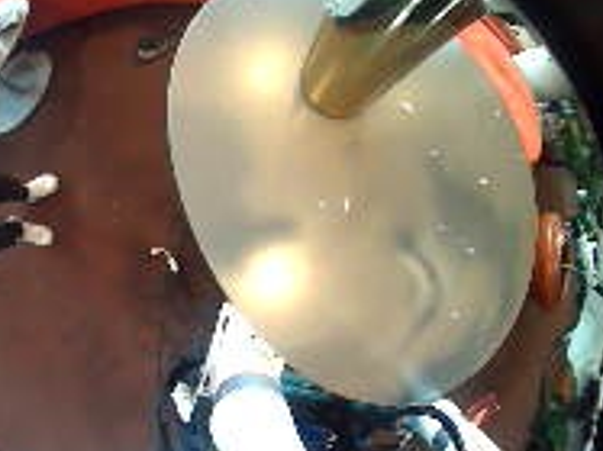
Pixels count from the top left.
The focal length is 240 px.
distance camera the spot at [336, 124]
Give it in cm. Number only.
37.2

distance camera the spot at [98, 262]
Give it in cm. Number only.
99.7

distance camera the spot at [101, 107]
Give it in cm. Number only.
107.9

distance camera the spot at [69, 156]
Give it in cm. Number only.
99.7

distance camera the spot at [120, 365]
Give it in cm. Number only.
97.0

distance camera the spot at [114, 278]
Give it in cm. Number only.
101.9

